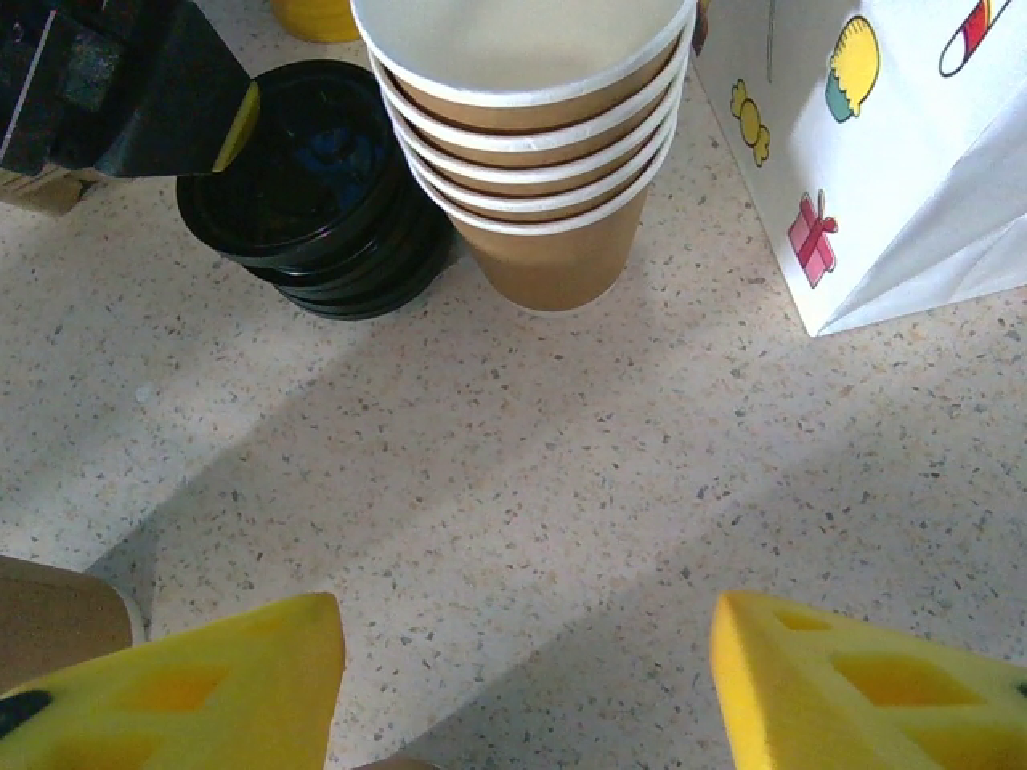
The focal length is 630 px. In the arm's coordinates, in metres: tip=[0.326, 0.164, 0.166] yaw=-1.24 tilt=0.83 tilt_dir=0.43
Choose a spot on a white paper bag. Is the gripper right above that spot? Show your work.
White paper bag: pixel (883, 143)
Where the gripper would land: (568, 629)
Gap right in the image ≈ 0.103 m
Gap up in the image ≈ 0.133 m
Image right, in the arm's axes = (cos(yaw), sin(yaw)) = (cos(-1.24), sin(-1.24)) = (0.325, -0.946)
Image up, in the arm's axes = (-sin(yaw), cos(yaw)) = (0.946, 0.325)
Move = gap right × image right + gap up × image up = 0.103 × (0.325, -0.946) + 0.133 × (0.946, 0.325) = (0.159, -0.054) m
Target = tip + move = (0.326, 0.164) + (0.159, -0.054) = (0.485, 0.110) m
Distance to move = √(0.159² + (-0.054)²) = 0.168 m
Lined up (within 0.02 m)? 0.168 ≥ 0.02, so no
